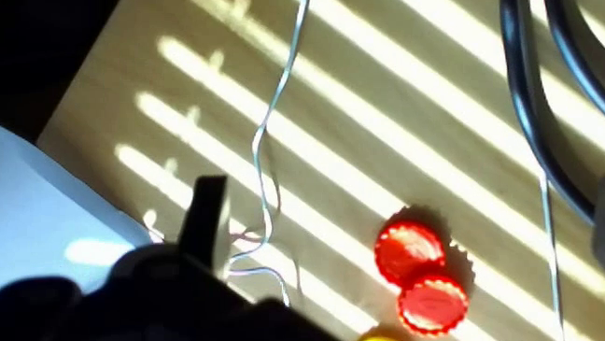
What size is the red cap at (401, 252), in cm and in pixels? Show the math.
True size: about 3.0 cm
Endpoints: (376, 265), (436, 234)
Size in pixels = sqrt((436 - 376)^2 + (265 - 234)^2) = 68 px
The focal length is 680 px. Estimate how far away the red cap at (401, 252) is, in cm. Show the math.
Distance = focal length * true size / size in pixels = 680 * 3.0 / 68 = 30.0 cm
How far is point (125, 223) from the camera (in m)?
0.32
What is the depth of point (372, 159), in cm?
30.3
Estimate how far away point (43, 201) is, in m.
0.31
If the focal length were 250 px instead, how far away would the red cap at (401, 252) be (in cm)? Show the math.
Distance = focal length * true size / size in pixels = 250 * 3.0 / 68 = 11.0 cm
